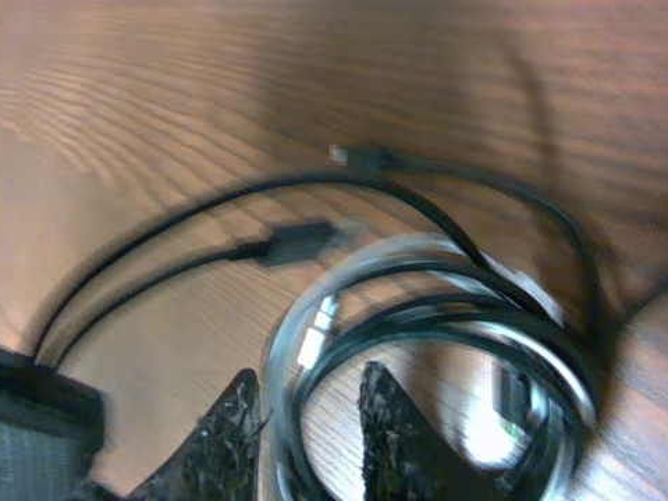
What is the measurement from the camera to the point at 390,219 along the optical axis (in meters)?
0.19

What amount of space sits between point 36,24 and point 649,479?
0.67 meters

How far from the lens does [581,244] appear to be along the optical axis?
15.0 centimetres

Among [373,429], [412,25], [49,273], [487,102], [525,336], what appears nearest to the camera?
[373,429]

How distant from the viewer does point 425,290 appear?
17.9 cm

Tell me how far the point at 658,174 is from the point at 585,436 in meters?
0.08

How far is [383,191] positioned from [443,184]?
0.088ft

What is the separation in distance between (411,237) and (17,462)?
14.6 centimetres

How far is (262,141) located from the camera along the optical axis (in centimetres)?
24.5

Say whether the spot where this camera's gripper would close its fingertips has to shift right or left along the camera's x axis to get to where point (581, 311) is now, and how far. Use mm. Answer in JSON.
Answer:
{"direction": "right", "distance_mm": 85}

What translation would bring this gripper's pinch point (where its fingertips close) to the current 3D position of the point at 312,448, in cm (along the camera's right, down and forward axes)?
(-0.2, 5.6, 11.0)

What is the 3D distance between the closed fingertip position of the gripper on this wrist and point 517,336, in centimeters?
7.0

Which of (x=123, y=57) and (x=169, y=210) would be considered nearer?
(x=169, y=210)

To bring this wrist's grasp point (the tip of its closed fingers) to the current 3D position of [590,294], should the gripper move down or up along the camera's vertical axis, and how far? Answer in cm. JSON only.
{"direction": "up", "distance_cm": 2.1}

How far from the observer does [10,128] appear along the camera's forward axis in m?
0.53

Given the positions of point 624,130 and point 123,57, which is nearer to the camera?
point 624,130

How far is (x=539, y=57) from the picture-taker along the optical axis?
0.534ft

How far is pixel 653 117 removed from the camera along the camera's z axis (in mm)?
142

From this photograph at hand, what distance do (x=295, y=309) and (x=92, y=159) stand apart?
0.886ft

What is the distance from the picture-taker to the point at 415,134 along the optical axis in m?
0.19

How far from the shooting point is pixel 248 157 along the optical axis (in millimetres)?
251

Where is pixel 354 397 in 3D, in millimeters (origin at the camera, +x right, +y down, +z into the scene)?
(8, 63, 195)

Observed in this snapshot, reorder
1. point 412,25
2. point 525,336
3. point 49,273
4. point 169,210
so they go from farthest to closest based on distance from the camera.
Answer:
point 49,273, point 169,210, point 412,25, point 525,336

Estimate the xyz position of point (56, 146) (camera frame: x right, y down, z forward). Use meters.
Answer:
(-0.278, -0.104, 0.429)

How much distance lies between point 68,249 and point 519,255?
0.38 meters

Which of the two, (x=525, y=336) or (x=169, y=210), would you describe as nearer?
(x=525, y=336)

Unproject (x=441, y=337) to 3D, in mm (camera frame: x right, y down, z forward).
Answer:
(31, 25, 135)
